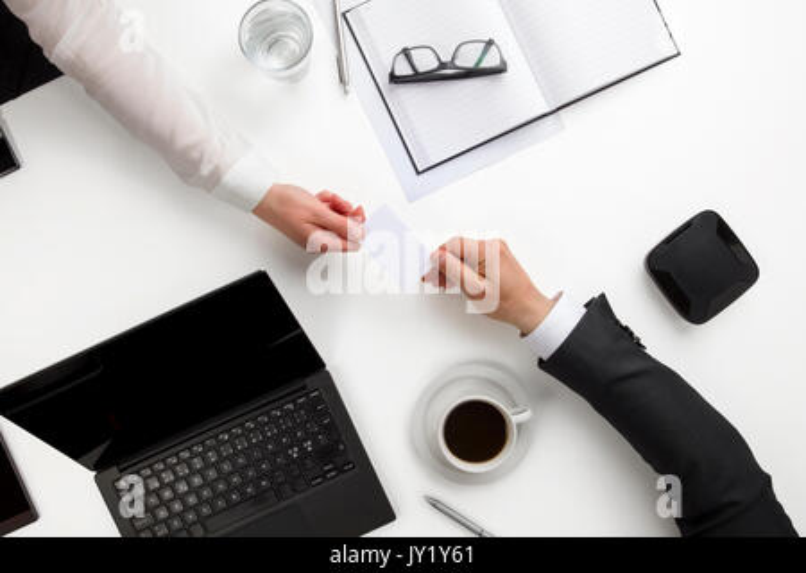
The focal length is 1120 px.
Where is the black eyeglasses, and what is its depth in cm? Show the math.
Pixel: (452, 68)
Opposite edges: (389, 74), (502, 56)
Apparent size = sqrt((502 - 389)**2 + (74 - 56)**2) = 114 px
Real size ~ 13.6 cm
Distance = focal length * real size / apparent size = 1120 * 13.6 / 114 = 133.6 cm
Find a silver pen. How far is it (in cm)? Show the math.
Pixel: (457, 518)
Opposite edges: (425, 496), (495, 536)
Apparent size = sqrt((495 - 425)**2 + (536 - 496)**2) = 81 px
Real size ~ 9.4 cm
Distance = focal length * real size / apparent size = 1120 * 9.4 / 81 = 130.0 cm
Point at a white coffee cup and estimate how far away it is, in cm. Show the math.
Pixel: (507, 443)
Opposite edges: (443, 455), (531, 410)
Apparent size = sqrt((531 - 443)**2 + (455 - 410)**2) = 99 px
Real size ~ 11.1 cm
Distance = focal length * real size / apparent size = 1120 * 11.1 / 99 = 125.6 cm
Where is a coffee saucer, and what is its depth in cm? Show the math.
Pixel: (468, 385)
Opposite edges: (428, 468), (504, 366)
Apparent size = sqrt((504 - 428)**2 + (468 - 366)**2) = 127 px
Real size ~ 14.9 cm
Distance = focal length * real size / apparent size = 1120 * 14.9 / 127 = 131.4 cm
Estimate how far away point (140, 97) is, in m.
1.282
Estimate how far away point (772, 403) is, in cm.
134.5
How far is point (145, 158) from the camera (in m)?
1.328
